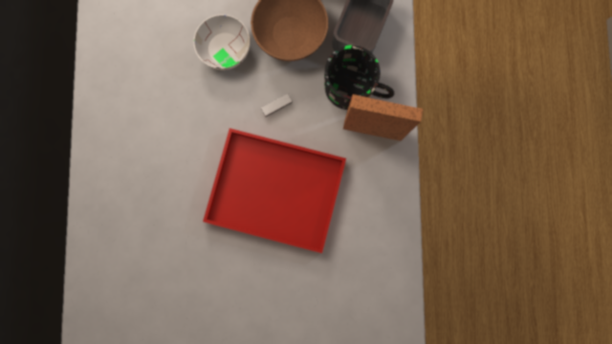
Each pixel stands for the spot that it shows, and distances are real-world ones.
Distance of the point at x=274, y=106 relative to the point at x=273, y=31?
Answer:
About 156 millimeters.
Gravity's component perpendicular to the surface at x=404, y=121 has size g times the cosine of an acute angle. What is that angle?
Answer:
About 88 deg.
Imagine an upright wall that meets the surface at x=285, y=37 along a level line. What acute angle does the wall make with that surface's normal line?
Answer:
About 0 deg.
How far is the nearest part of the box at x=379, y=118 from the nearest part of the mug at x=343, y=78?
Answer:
About 14 millimeters.
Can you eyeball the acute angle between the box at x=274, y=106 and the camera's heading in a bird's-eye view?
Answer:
About 59 deg.
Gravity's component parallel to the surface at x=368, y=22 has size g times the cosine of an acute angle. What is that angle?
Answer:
About 90 deg.
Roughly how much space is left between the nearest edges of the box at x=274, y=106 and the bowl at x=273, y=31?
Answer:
About 60 millimeters.
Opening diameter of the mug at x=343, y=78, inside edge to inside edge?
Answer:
About 90 millimeters.
